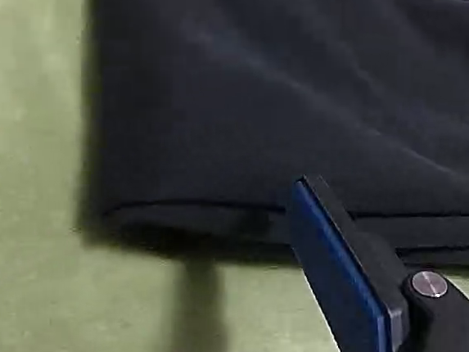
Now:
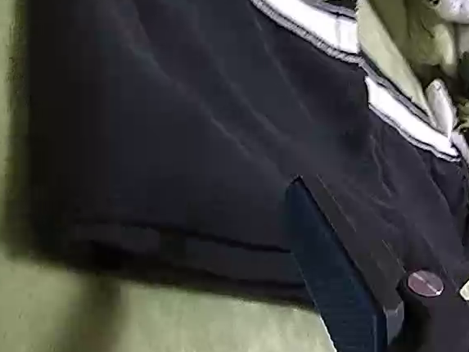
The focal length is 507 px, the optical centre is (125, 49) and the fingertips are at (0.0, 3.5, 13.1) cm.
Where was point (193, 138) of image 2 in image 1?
[275, 112]
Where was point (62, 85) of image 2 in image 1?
[122, 80]
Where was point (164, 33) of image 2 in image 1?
[244, 12]
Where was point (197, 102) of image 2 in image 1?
[278, 75]
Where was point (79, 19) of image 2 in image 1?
[133, 17]
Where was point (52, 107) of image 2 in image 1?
[116, 103]
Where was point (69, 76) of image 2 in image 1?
[127, 71]
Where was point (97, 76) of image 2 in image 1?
[150, 67]
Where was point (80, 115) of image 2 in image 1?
[136, 106]
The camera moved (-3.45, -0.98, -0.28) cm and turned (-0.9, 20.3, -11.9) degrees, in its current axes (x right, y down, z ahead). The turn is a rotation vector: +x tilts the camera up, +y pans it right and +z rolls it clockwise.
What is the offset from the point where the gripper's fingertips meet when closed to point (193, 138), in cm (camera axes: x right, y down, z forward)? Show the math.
Same point in image 1: (275, 112)
Lens distortion: small
With the camera's turn undone = (275, 112) rotated by (0.9, -20.3, 11.9) degrees = (78, 112)
Shift in x = 78 - 193 = -115 px
Pixels from centre = 78 - 125 = -47 px
Depth = (focal length * move right - pixels from centre * move ahead) / shift = (507 * (-3.45) - (-47) * (-0.28)) / (-115) = (-1749.15 - 13.16) / (-115) = -1762.31 / (-115) = 15.3 cm
Right of the camera = (x - centre x) * depth / focal length = (193 - 125) * 15.3 / 507 = 2.1 cm
Down from the camera = (y - centre y) * depth / focal length = (138 - 49) * 15.3 / 507 = 2.7 cm
Offset = (right, down, depth) - fingertips = (2.1, 2.7, 15.3) - (0.0, 3.5, 13.1) = (2.1, -0.8, 2.2) cm
Between the fingers? no
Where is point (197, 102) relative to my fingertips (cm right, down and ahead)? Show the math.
Same point in image 1: (278, 75)
Lens distortion: small
With the camera's turn undone = (278, 75) rotated by (0.9, -20.3, 11.9) degrees = (88, 78)
Shift in x = 88 - 197 = -109 px
Pixels from centre = 88 - 125 = -37 px
Depth = (focal length * move right - pixels from centre * move ahead) / shift = (507 * (-3.45) - (-37) * (-0.28)) / (-109) = (-1749.15 - 10.36) / (-109) = -1759.51 / (-109) = 16.1 cm
Right of the camera = (x - centre x) * depth / focal length = (197 - 125) * 16.1 / 507 = 2.3 cm
Down from the camera = (y - centre y) * depth / focal length = (102 - 49) * 16.1 / 507 = 1.7 cm
Offset = (right, down, depth) - fingertips = (2.3, 1.7, 16.1) - (0.0, 3.5, 13.1) = (2.3, -1.8, 3.0) cm
Between the fingers? no
